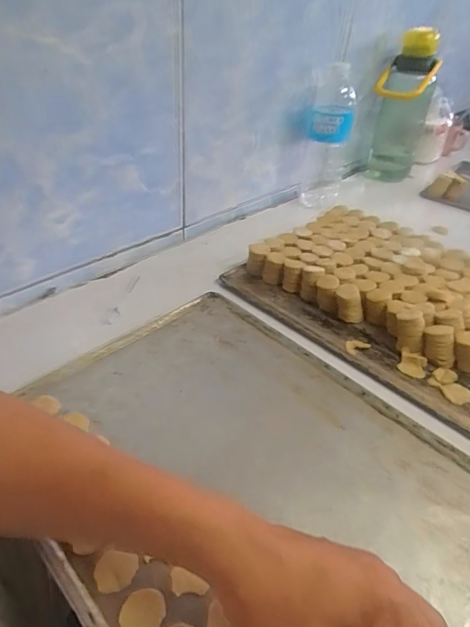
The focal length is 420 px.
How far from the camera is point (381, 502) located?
1.210 feet

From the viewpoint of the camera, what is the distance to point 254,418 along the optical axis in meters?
0.449

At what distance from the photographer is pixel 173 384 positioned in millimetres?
483

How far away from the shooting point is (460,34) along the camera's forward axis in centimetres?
120.8

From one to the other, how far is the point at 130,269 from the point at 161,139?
198 mm

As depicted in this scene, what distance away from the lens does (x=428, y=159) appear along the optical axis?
3.807ft

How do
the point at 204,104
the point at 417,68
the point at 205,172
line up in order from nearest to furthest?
the point at 204,104 < the point at 205,172 < the point at 417,68

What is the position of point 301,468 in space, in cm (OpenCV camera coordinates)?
(6.3, 14.7, 40.3)

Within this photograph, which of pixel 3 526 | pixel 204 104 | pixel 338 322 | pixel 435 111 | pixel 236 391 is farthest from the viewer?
pixel 435 111

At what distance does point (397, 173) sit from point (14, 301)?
90.2 cm

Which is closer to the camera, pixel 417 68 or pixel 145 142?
pixel 145 142

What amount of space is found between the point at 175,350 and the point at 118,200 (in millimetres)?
244

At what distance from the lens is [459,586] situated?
1.058 feet

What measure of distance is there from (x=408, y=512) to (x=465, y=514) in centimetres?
4.9

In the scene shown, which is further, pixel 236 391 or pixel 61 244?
pixel 61 244

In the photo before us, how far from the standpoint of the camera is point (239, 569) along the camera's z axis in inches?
9.01

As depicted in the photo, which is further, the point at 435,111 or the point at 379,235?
the point at 435,111

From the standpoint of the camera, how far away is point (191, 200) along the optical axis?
2.372 feet

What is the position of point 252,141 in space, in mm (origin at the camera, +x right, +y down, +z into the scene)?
(31, -309, 762)

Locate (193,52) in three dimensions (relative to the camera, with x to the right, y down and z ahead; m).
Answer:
(-0.057, -0.359, 0.584)

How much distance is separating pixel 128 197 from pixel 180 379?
29.2 cm

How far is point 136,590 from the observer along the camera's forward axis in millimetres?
312

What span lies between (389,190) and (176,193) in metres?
0.585
